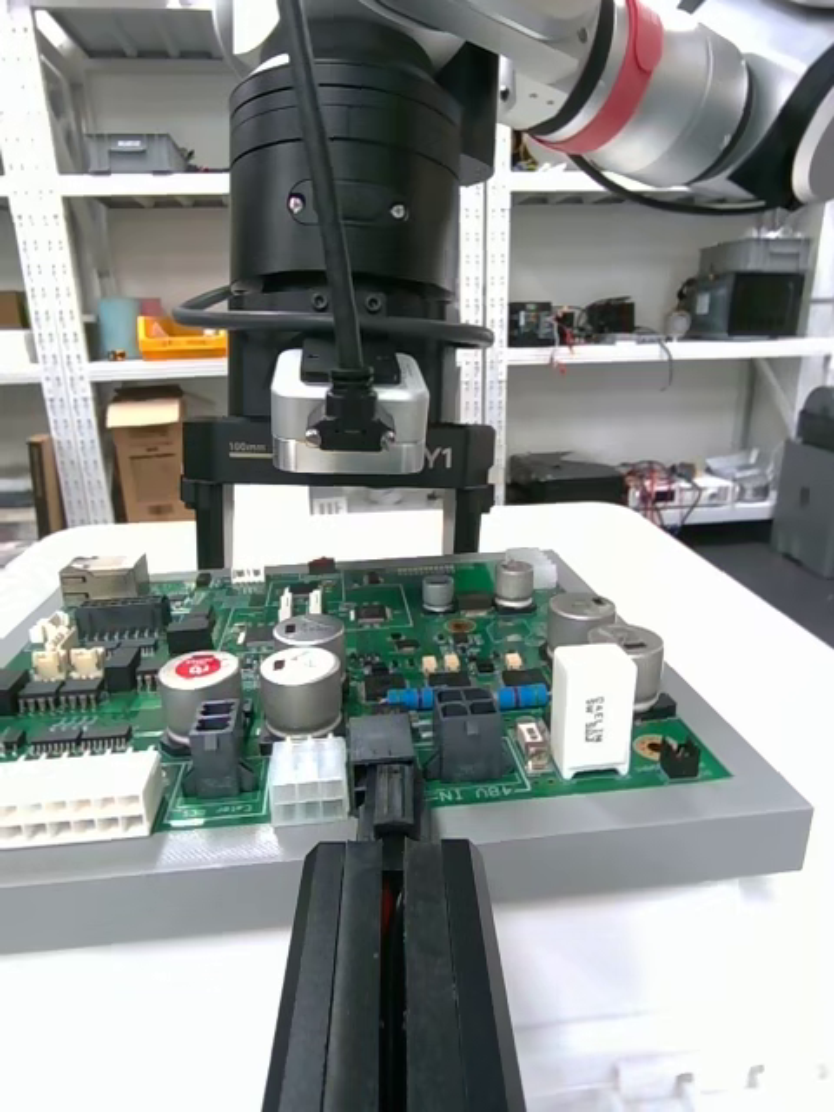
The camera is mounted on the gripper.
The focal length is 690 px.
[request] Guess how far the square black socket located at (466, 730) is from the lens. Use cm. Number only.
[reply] 14
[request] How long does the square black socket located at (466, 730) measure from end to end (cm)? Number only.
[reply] 2
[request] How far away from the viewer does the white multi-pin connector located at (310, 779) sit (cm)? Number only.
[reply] 13
